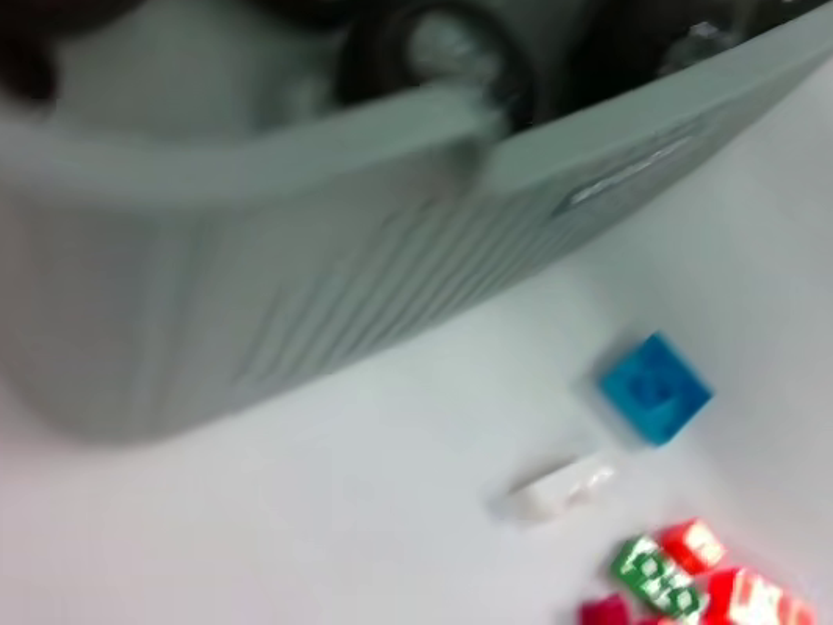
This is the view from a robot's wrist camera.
**the red block @ (691, 542), width
Reply in plain English.**
To fit around the red block @ (691, 542), the fingers should spread 0.8 inches.

**Which is closer to where the photo was taken from, the blue block @ (653, 386) or the storage bin? Reply in plain English.**
Between the blue block @ (653, 386) and the storage bin, the one that comes first in depth is the storage bin.

